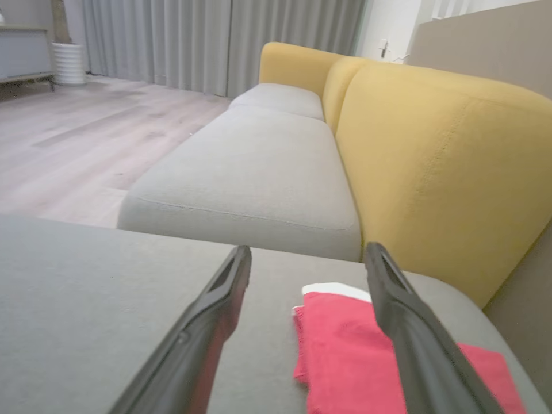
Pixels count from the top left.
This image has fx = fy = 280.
the garment at (338, 345) further from lens than the point at (423, 355) Answer: yes
How far is the point at (400, 174) from where the picture was taken? Use centimetres. Leave out the unit. Answer: 57
The point at (76, 387) vs the point at (525, 250): is the first one nearer the camera? Answer: yes
What's the distance from my viewpoint to the point at (149, 105)? Use centimetres. Leave out the unit. Answer: 280
The point at (355, 54) is how far from the camera? Use centimetres. Leave out the unit. Answer: 332
The point at (466, 91): less than 40 centimeters from camera? Answer: no
How distant is the garment at (338, 345) from the point at (400, 174)? Use centimetres. Leave out the unit. Answer: 42
distance from the point at (466, 91) to the point at (423, 355)? Use centimetres. Leave out the unit. Answer: 57
